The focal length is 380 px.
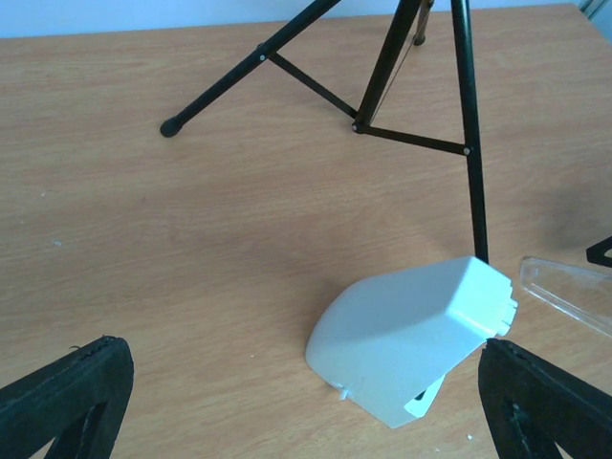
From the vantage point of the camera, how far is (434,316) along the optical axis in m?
0.19

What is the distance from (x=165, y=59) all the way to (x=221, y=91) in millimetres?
168

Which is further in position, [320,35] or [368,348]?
[320,35]

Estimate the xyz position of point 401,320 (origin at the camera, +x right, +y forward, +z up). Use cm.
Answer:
(5.7, 21.6, -5.4)

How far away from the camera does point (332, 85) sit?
51.7 centimetres

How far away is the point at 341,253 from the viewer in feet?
1.33

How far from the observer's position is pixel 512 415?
0.08 metres

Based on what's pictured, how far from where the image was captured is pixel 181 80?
0.48 m

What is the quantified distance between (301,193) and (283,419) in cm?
23.3

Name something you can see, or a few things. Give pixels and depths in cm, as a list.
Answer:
- pale grey metronome (411, 339): 21.5 cm

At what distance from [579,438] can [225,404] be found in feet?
1.02

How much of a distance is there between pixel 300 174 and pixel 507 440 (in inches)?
14.98

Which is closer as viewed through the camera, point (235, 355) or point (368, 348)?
point (368, 348)

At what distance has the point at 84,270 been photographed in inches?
14.11

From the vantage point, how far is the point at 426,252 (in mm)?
420

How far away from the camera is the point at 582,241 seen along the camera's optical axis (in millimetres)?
459

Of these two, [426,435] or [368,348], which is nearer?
[368,348]

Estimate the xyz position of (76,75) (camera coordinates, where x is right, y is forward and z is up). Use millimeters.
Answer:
(-282, 461, 189)
